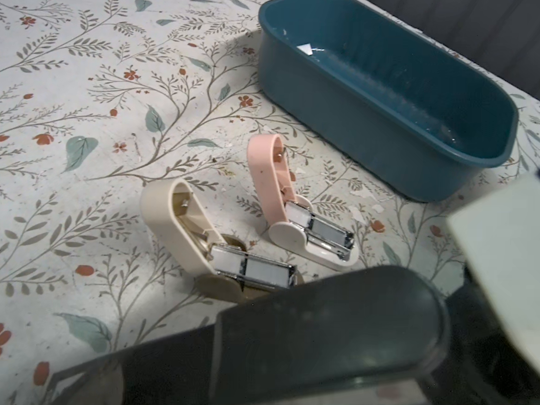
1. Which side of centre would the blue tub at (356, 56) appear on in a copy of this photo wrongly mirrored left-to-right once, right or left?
Left
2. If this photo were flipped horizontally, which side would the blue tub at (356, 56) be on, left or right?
Left
